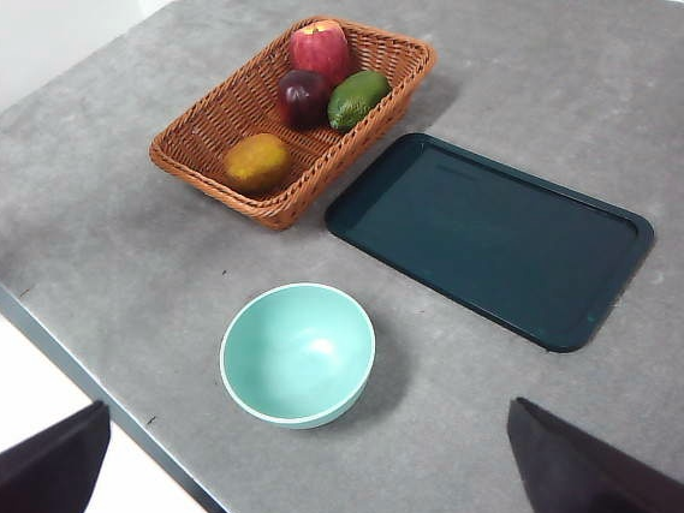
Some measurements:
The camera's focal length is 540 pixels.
[request] What's your best estimate of how long the green fruit located at (358, 99) is? Roughly is fine. Write numbers in words.
[reply] Seventy-four millimetres
[request] What's your best estimate of how long the plate is? Roughly is fine. Write numbers in words.
[reply] Two hundred sixty-eight millimetres
[request] Which is further into the scene, the red apple or the plate?
[reply] The red apple
[request] Which object lies further away from the lens, the dark red-purple fruit located at (302, 97) or the teal bowl?
[reply] The dark red-purple fruit
[request] What distance is the green fruit located at (358, 99) from the camera at? Roughly is fine. Write numbers in words.
[reply] Five hundred sixty-one millimetres
